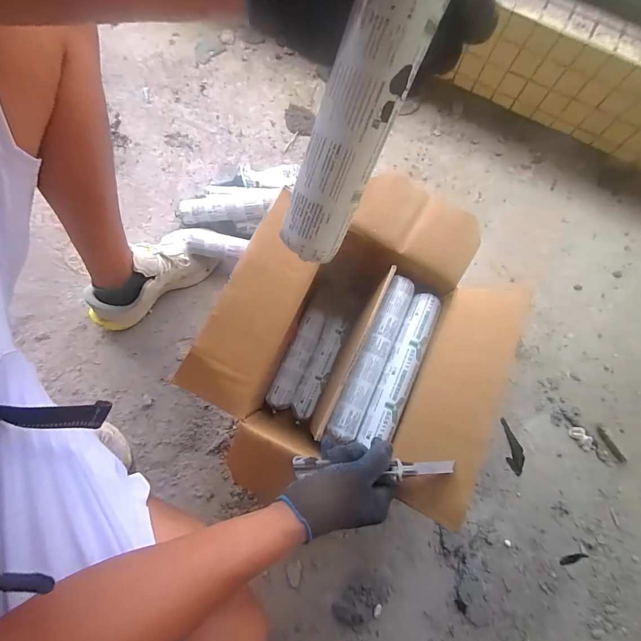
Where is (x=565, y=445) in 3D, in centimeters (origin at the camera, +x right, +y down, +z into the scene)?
(48.8, 24.8, 70.0)

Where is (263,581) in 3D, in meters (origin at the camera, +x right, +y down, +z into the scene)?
(-0.105, 0.482, 0.649)

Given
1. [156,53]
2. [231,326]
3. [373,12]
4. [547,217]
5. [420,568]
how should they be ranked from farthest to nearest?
[156,53], [547,217], [420,568], [231,326], [373,12]

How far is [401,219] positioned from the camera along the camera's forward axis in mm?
520

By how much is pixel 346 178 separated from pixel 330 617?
752mm

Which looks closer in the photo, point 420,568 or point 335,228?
point 335,228

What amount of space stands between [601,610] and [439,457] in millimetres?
565

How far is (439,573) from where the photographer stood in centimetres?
65.1

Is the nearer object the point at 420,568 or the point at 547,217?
the point at 420,568

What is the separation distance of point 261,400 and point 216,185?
48.5 centimetres

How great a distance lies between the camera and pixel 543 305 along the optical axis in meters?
0.758

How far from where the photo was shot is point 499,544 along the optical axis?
665 millimetres

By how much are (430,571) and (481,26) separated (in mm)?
786

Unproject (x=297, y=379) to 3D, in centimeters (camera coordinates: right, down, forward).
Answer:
(-4.5, 11.5, 67.9)

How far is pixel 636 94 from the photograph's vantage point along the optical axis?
665mm

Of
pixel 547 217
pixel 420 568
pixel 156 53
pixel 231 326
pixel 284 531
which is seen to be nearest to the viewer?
pixel 284 531

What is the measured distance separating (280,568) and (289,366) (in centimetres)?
36.8

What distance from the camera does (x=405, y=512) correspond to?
0.687 meters

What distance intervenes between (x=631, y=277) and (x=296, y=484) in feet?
2.733

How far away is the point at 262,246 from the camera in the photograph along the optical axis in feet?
1.515

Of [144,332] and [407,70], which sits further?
[144,332]

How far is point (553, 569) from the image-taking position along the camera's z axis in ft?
2.140

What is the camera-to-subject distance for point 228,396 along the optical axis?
1.511ft
